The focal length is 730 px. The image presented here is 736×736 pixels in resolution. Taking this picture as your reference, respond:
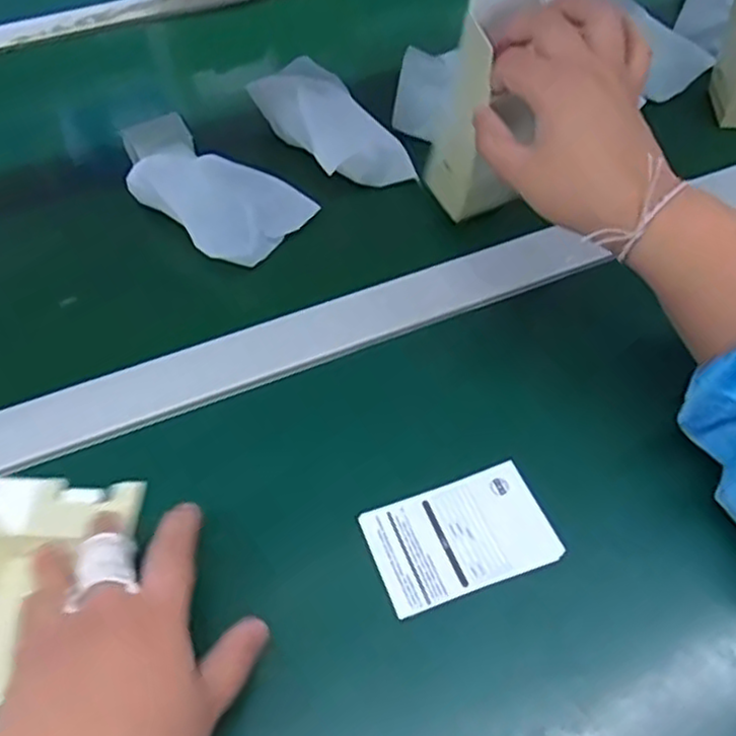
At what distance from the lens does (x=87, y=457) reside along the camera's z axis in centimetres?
39.5

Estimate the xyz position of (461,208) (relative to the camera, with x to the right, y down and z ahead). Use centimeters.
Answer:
(6.2, -10.5, 47.9)

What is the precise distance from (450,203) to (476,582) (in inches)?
9.91

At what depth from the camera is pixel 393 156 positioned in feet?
1.682

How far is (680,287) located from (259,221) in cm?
26.4

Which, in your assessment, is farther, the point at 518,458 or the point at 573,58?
the point at 518,458

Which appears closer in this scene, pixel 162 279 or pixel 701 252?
pixel 701 252

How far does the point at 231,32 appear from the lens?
0.778 m

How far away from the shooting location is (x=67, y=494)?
0.378 m

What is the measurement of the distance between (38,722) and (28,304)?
0.351 meters

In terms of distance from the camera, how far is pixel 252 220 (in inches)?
18.87

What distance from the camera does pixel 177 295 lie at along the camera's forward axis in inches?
20.88

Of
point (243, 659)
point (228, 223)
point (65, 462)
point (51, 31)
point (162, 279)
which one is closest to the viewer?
point (243, 659)

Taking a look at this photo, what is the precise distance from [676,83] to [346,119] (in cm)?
27.6

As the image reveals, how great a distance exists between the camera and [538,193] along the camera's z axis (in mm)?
375

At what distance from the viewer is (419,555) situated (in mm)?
358

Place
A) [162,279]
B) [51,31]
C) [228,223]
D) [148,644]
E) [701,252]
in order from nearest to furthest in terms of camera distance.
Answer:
1. [148,644]
2. [701,252]
3. [228,223]
4. [162,279]
5. [51,31]

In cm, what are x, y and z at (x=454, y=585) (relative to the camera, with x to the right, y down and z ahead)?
(4.1, 10.4, 34.7)

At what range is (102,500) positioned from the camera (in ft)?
1.232

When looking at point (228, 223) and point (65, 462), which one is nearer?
point (65, 462)

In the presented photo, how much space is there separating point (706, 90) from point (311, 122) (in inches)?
13.05

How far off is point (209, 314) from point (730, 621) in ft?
1.232

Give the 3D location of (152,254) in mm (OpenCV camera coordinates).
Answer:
(-162, -85, 545)
